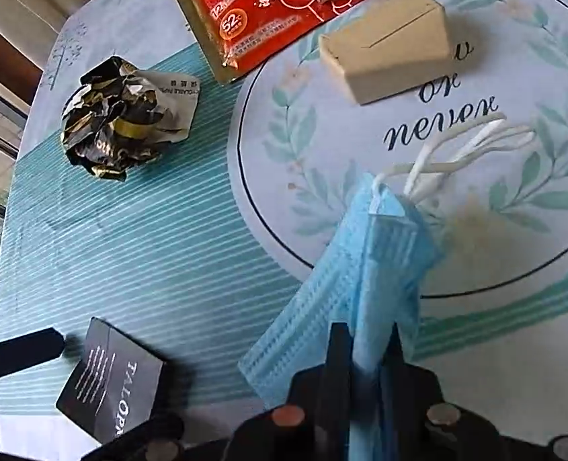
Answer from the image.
[request] Does the gap between the lens and the card seen at (112, 383) exceed 10 cm? True or false?
[reply] True
[request] Does the gap between the lens and the wrapper seen at (119, 121) exceed 13 cm? True or false?
[reply] True
[request] Does the gap between the lens and the spot at pixel (511, 335) exceed 6 cm? True or false?
[reply] True
